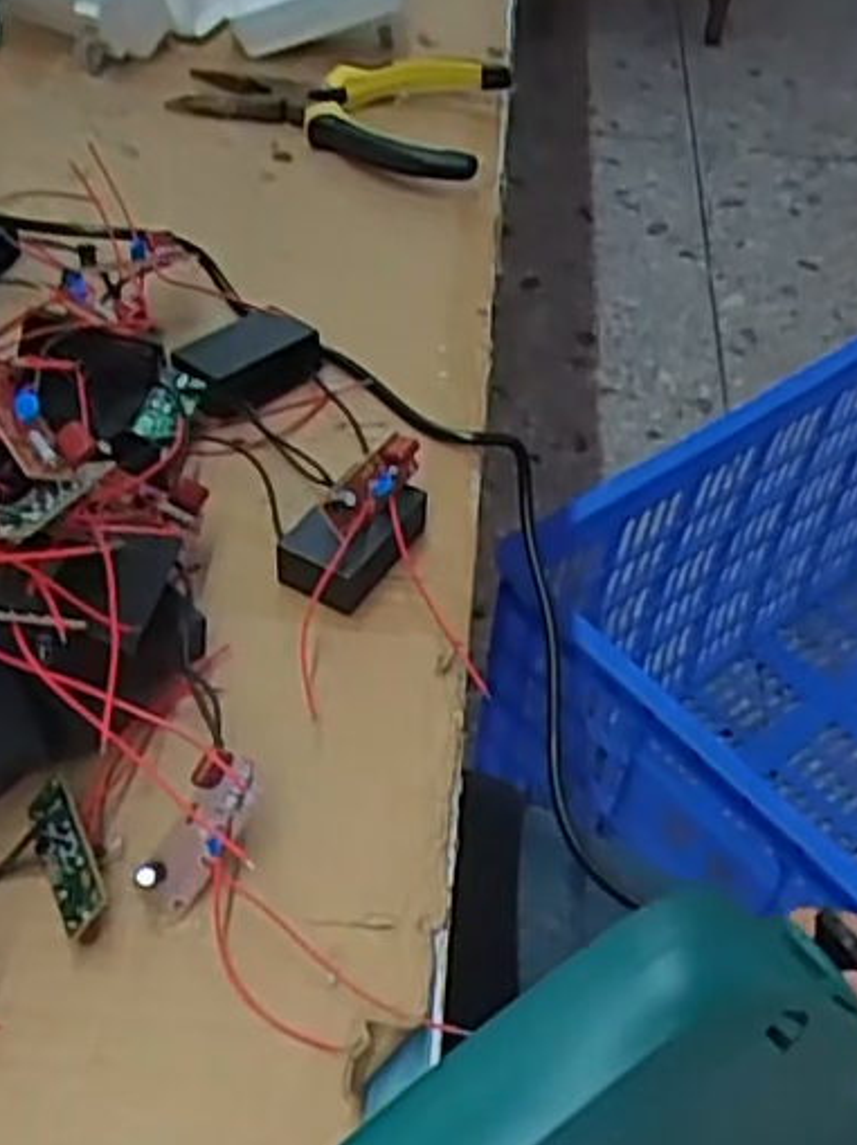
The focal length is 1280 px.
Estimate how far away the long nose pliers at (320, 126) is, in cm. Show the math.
Edges: (191, 76), (512, 76)
Actual span parallel to the image plane ≈ 15.4 cm
Apparent span = 512 − 191 = 321 px
Distance from the camera = focal length × actual span ÷ apparent span = 1280 × 15.4 ÷ 321 = 61.4 cm
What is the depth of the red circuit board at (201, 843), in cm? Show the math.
Edges: (243, 758), (153, 909)
Actual span parallel to the image plane ≈ 4.6 cm
Apparent span = √((243 − 153)² + (909 − 758)²) = 176 px
Distance from the camera = focal length × actual span ÷ apparent span = 1280 × 4.6 ÷ 176 = 33.5 cm
